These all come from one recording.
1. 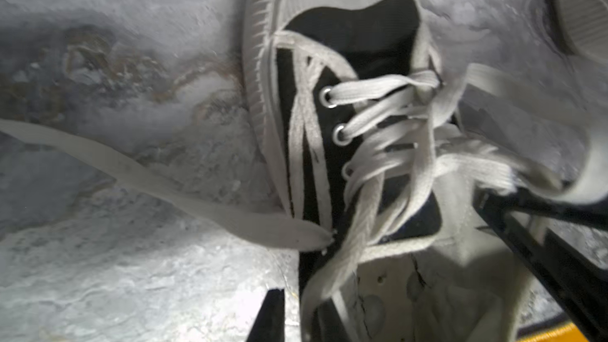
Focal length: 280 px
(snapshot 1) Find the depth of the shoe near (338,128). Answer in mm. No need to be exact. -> about 130 millimeters
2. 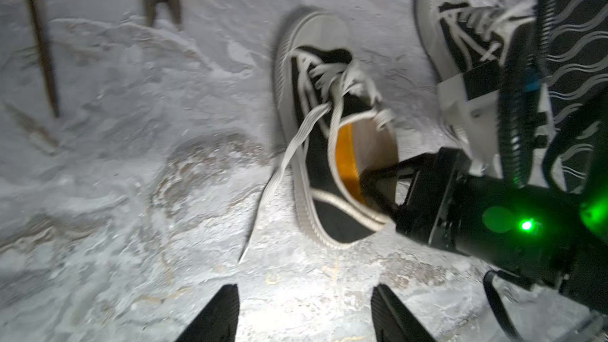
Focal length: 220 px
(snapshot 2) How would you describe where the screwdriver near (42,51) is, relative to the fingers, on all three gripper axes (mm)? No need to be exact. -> 224 millimeters to the left, then 88 millimeters up, then 150 millimeters forward
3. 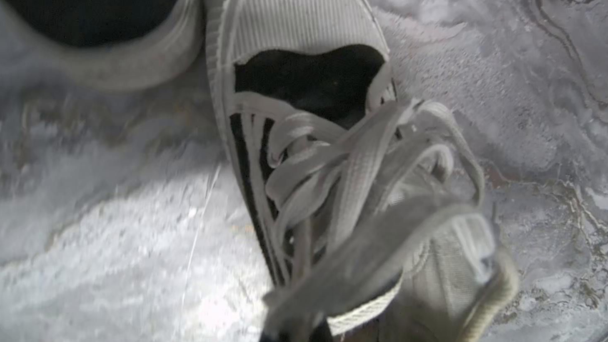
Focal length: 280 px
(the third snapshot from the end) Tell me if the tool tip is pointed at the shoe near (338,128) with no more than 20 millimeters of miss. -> no
